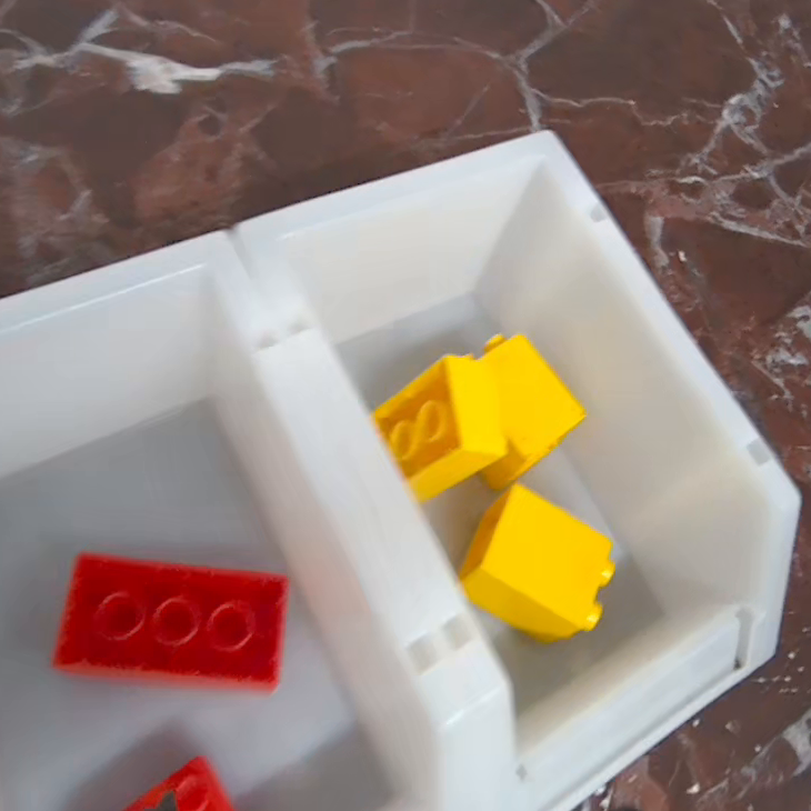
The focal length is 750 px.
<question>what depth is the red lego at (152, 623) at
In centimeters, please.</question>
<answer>22.4 cm.</answer>
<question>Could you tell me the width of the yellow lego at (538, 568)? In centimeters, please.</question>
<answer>4.4 cm.</answer>
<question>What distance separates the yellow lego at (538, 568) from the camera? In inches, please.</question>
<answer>9.6 in.</answer>
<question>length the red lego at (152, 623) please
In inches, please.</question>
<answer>2.5 in.</answer>
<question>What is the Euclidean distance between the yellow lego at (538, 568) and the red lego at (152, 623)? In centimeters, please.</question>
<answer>12.1 cm.</answer>
